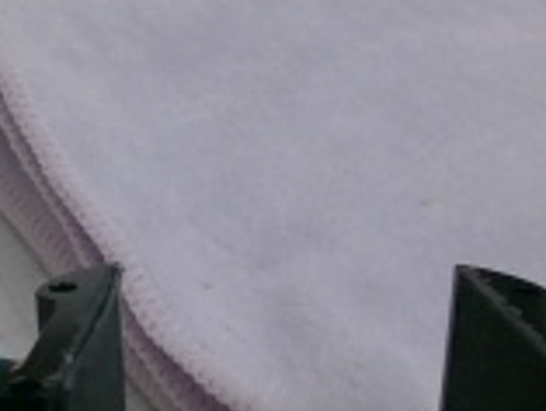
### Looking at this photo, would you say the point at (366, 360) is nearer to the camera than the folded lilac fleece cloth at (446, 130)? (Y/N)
Y.

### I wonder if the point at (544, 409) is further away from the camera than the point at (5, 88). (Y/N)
N.

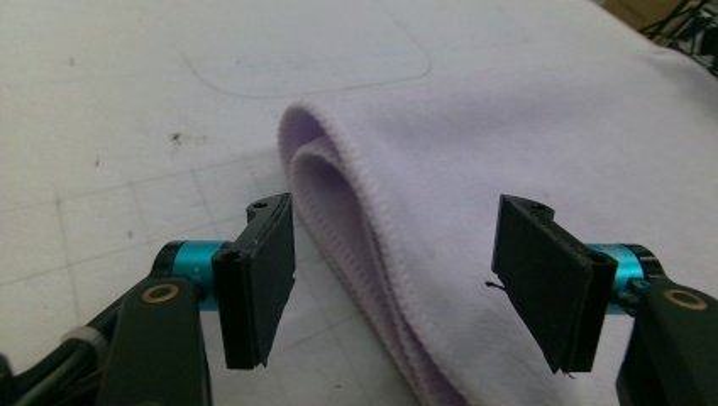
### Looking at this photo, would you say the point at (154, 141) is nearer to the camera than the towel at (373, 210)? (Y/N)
N.

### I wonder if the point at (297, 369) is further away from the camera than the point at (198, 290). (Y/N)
Y.

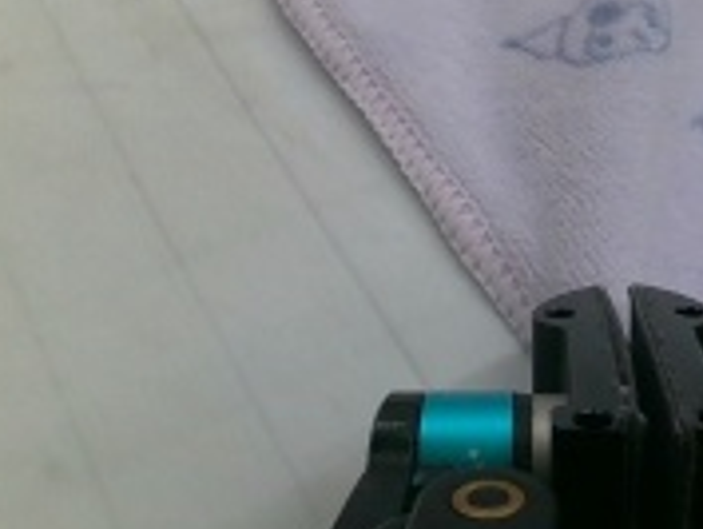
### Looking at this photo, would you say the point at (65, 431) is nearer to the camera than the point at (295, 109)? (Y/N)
Y.

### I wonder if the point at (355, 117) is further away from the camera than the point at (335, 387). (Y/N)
Y.

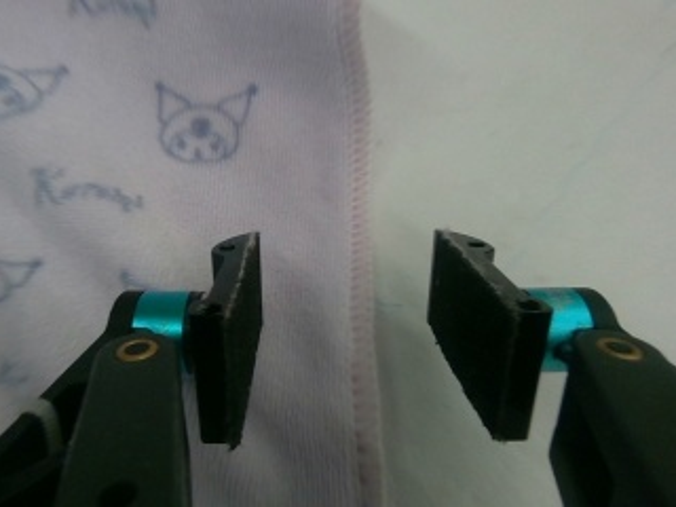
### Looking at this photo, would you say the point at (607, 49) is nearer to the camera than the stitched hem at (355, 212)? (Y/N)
N.

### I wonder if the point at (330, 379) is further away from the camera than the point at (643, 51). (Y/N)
N.

